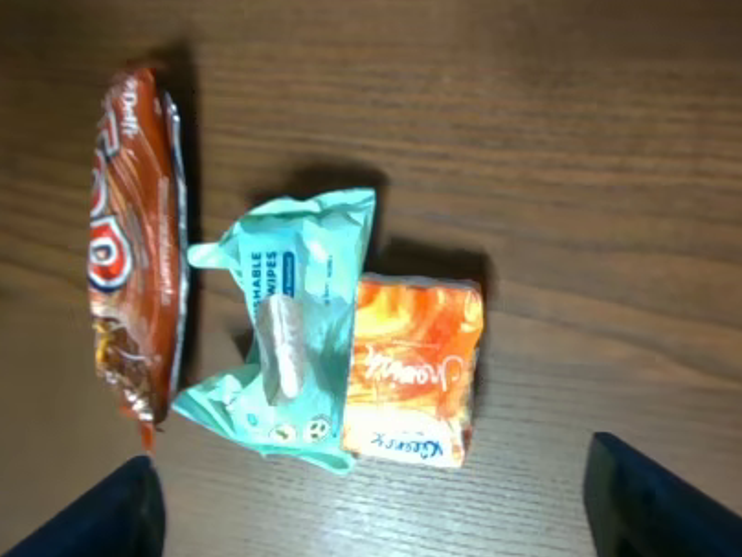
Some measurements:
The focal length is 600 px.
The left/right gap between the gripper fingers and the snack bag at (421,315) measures 2.5 cm to the right.
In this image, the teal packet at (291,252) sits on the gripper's left.
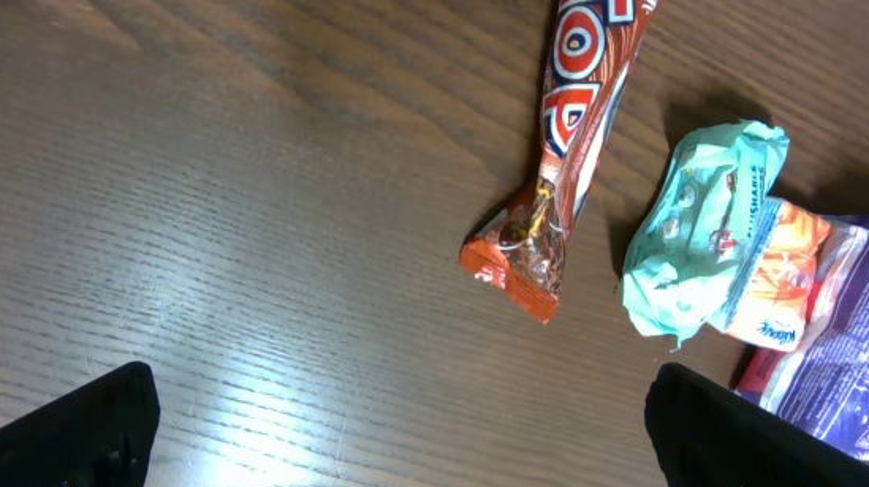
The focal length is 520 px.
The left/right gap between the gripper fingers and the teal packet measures 13.7 cm to the right.
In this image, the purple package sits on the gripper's right.
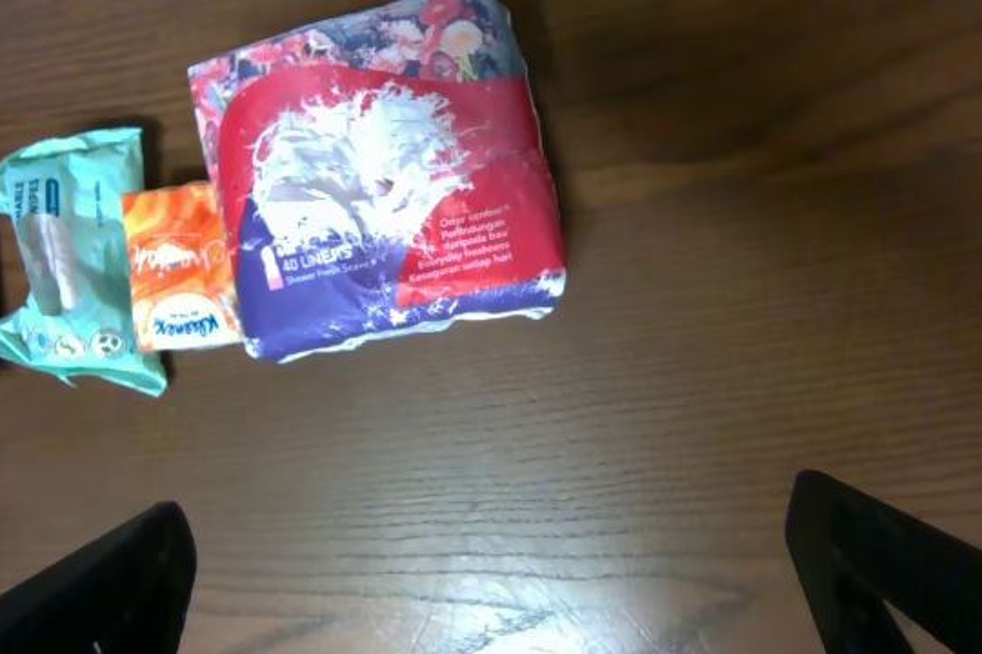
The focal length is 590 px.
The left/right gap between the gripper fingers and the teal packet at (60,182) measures 18.5 cm to the left.
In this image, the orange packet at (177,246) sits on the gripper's left.
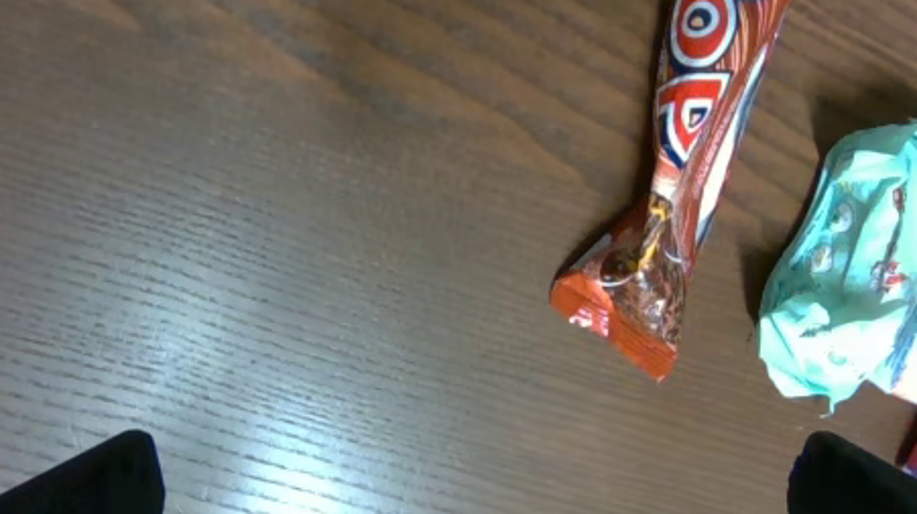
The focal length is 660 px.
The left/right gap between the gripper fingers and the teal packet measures 13.7 cm to the right.
